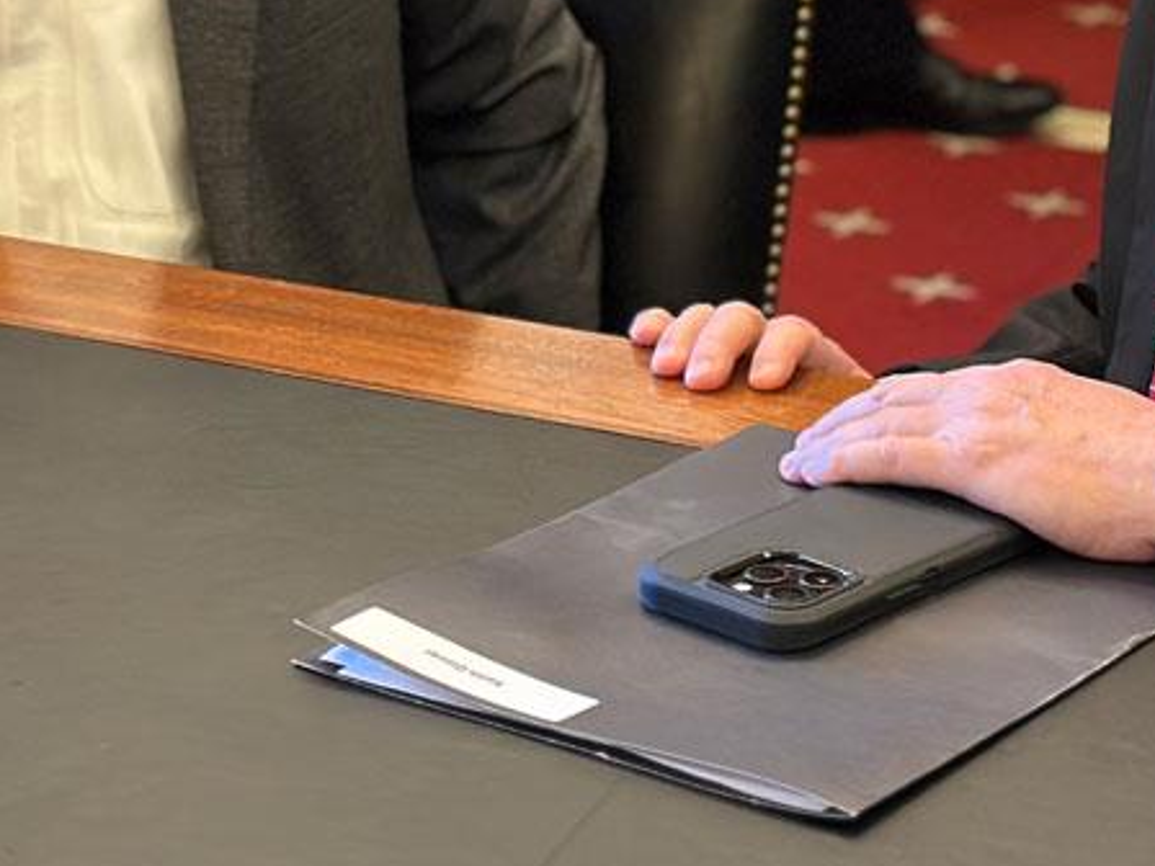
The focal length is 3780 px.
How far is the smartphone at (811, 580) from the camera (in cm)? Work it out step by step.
Edge pixels: (637, 590), (1034, 541)
Actual span across the line of sight ≈ 16.7 cm
Apparent span = sqrt((1034 - 637)^2 + (590 - 541)^2) = 400 px
Distance from the camera = focal length * actual span / apparent span = 3780 * 16.7 / 400 = 157.8 cm
